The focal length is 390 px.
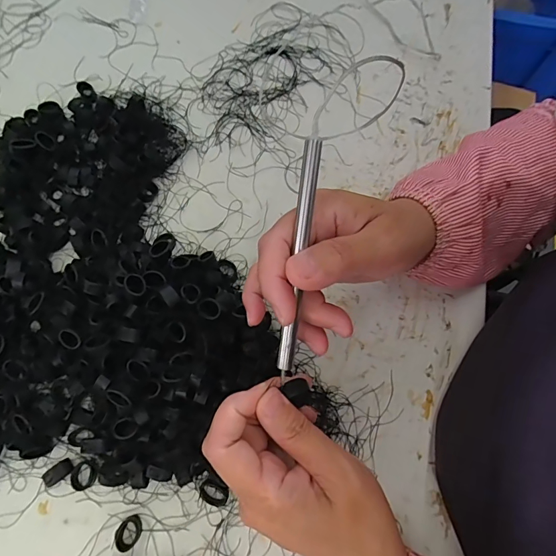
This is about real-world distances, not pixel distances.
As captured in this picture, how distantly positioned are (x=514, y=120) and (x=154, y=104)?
33.2 centimetres

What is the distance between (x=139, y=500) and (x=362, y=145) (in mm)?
360

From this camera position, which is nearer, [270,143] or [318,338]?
[318,338]

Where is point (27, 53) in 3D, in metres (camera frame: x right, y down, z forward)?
(-0.262, -0.235, 0.401)

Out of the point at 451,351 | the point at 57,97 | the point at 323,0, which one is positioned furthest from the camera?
the point at 323,0

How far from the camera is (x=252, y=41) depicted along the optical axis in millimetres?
421

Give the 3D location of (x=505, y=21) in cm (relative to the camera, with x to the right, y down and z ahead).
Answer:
(43.7, -49.2, 75.0)

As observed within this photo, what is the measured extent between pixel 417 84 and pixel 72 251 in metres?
0.382

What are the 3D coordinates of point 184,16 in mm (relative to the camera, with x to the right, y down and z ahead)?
(-108, -301, 444)

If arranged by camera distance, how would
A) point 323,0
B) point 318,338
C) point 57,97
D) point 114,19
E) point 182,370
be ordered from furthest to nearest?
point 323,0, point 114,19, point 57,97, point 182,370, point 318,338

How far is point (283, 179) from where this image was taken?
369mm

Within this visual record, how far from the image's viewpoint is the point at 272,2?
44.4 centimetres

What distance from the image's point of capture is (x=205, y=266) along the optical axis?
0.991 feet

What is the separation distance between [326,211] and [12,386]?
26.5 cm

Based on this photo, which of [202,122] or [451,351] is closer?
[451,351]

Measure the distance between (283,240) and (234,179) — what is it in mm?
185

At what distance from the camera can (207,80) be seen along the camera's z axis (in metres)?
0.401

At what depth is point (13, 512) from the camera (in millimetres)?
275

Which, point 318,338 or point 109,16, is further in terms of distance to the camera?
point 109,16

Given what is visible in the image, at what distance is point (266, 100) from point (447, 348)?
294 millimetres

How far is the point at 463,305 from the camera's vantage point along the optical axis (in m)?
0.334

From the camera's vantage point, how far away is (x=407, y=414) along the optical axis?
12.06 inches

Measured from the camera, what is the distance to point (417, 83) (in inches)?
16.30
